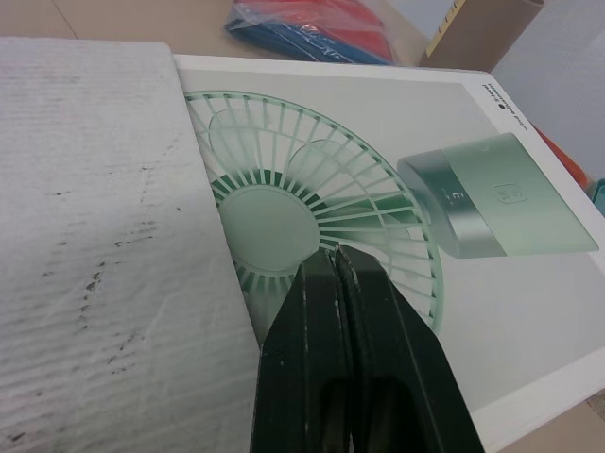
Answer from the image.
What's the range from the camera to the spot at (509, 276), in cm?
13 cm

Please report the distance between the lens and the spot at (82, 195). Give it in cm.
9 cm

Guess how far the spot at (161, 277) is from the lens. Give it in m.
0.08 m

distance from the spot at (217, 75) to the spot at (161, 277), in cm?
9 cm

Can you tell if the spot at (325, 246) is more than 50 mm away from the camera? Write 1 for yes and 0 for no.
1

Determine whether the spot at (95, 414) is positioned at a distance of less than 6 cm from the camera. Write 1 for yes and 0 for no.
0

